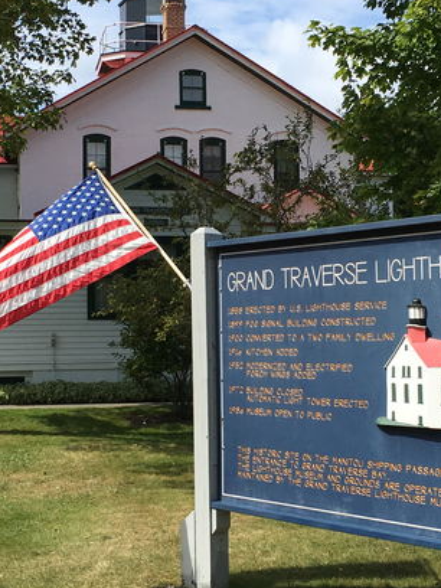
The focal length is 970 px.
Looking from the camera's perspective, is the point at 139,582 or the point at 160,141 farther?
the point at 160,141

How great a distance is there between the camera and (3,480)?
39.1 ft

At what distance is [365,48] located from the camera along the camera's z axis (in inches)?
418

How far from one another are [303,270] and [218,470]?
161cm

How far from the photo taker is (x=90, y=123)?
92.4 ft

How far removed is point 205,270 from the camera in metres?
6.92

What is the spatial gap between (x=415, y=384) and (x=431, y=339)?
0.28 meters

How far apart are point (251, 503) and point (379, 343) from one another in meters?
1.55

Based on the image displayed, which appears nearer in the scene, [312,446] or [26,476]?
[312,446]

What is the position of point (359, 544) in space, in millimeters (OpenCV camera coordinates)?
(1244, 2234, 8593)

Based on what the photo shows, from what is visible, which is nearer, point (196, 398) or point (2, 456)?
point (196, 398)

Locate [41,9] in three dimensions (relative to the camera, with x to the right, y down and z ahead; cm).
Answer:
(-308, -489, 1669)

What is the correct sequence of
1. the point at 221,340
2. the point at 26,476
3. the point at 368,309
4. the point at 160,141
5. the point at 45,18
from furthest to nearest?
1. the point at 160,141
2. the point at 45,18
3. the point at 26,476
4. the point at 221,340
5. the point at 368,309

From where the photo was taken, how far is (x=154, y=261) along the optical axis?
19.8 m

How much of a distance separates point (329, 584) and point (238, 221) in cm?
1429

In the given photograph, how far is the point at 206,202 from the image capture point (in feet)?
60.6

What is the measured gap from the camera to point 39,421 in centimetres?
1866

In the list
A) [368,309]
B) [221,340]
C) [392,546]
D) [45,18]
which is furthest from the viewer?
[45,18]

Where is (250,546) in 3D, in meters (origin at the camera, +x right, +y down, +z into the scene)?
(0.26, 2.21, 8.44)

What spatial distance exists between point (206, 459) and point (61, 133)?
876 inches

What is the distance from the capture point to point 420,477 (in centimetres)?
546

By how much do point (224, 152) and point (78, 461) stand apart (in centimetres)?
1749

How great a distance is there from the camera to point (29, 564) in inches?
312
